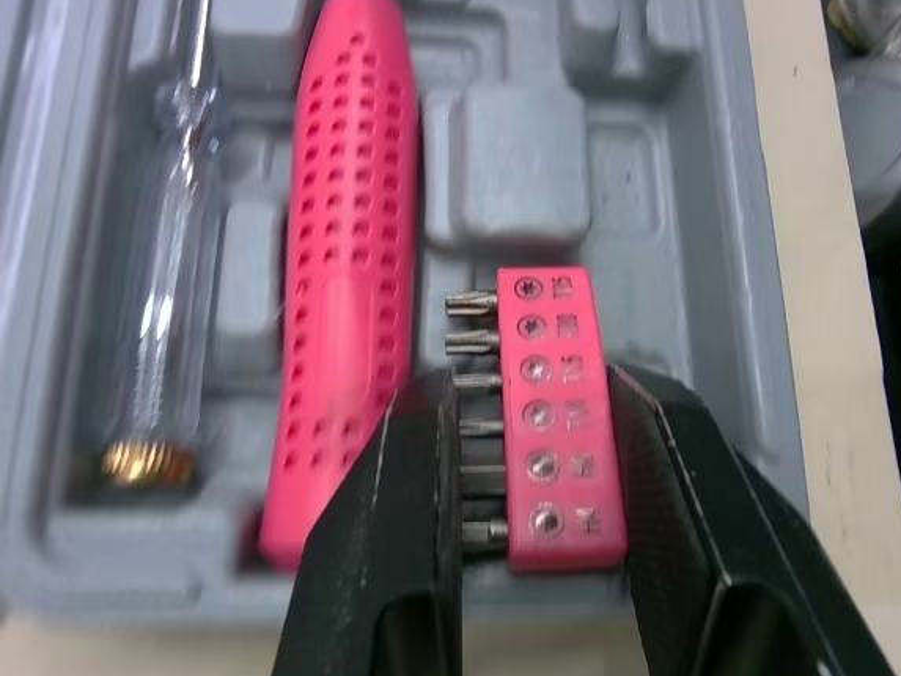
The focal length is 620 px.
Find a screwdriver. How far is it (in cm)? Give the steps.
Pixel: (351, 238)
Edges: (286, 274), (413, 285)
Span in pixels = sqrt((413 - 286)^2 + (285 - 274)^2) = 127 px
True span ≈ 2.1 cm
Distance = focal length * true span / span in pixels = 620 * 2.1 / 127 = 10.3 cm
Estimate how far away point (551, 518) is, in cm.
8.3
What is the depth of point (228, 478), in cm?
9.9
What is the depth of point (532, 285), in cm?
10.3
